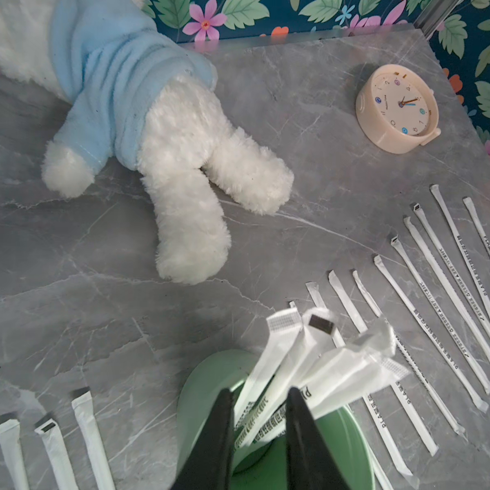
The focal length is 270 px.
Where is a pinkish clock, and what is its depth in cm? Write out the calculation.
Location: (396, 109)
Opposite edges: (378, 67), (413, 148)
Apparent size = sqrt((413 - 378)^2 + (148 - 67)^2) = 88 px
Actual size ≈ 12.8 cm
Distance = focal length * actual size / apparent size = 270 * 12.8 / 88 = 39.3 cm
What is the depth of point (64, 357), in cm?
25.0
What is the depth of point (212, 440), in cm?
7.0
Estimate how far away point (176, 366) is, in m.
0.273
